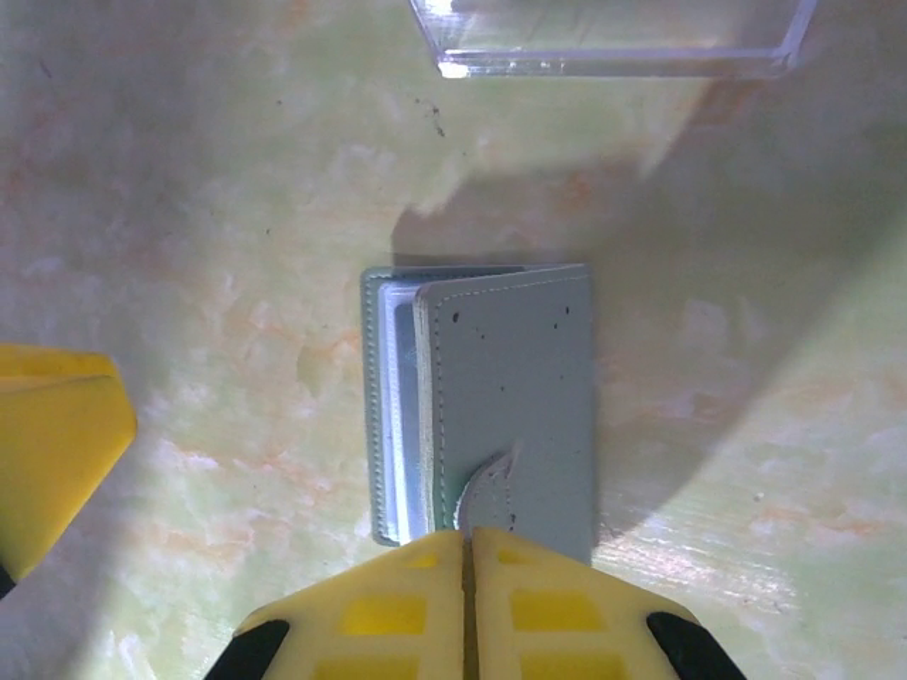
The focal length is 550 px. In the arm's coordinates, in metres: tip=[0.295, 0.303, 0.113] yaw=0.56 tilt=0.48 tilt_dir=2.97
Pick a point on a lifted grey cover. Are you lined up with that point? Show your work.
Lifted grey cover: at (503, 398)
Going straight down, the gripper lands at: (537, 464)
Gap right in the picture ≈ -0.006 m
Gap up in the picture ≈ 0.018 m
Picture right, in the arm's axes = (cos(yaw), sin(yaw)) = (cos(0.56), sin(0.56)) = (0.847, 0.531)
Picture up, in the arm's axes = (-sin(yaw), cos(yaw)) = (-0.531, 0.847)
Move = gap right * picture right + gap up * picture up = -0.006 * (0.847, 0.531) + 0.018 * (-0.531, 0.847) = (-0.015, 0.012) m
Target = tip + move = (0.295, 0.303) + (-0.015, 0.012) = (0.280, 0.315) m
Distance to move = sqrt((-0.015)^2 + 0.012^2) = 0.019 m
Lined up (within 0.02 m)? 0.019 < 0.02, so yes
